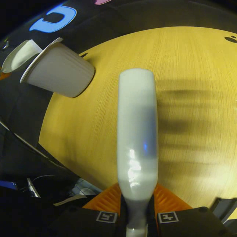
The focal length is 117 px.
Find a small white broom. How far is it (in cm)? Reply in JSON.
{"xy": [137, 133], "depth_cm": 9.3}
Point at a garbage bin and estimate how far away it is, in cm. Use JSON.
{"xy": [59, 70], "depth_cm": 25.0}
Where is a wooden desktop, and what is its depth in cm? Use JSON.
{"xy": [212, 126], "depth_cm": 19.7}
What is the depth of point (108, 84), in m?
0.344
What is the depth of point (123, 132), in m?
0.096
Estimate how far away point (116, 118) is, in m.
0.308
